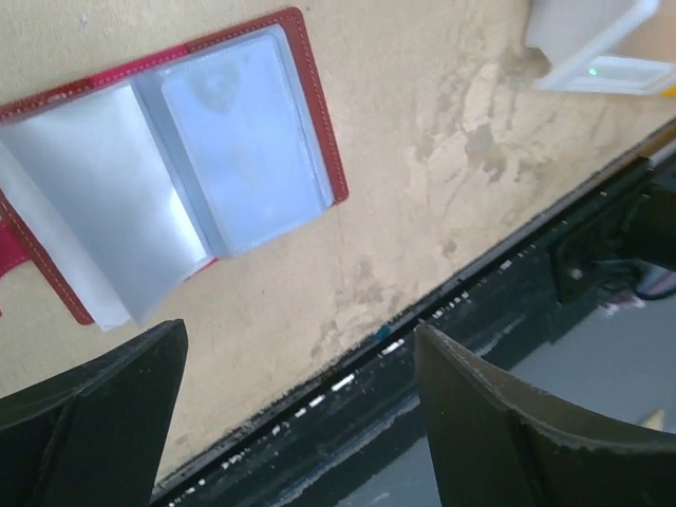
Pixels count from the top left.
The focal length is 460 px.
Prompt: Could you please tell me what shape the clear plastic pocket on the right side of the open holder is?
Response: Rectangular with rounded corners

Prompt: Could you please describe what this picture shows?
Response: An open holder with clear plastic sleeves and reddish-brown stitched edges lies on a stained tan surface, with two dark gripper fingers at the bottom of the view.

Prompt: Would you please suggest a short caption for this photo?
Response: Open card holder on a worn tabletop

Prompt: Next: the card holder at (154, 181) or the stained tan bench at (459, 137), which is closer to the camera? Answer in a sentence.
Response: The card holder is nearer.

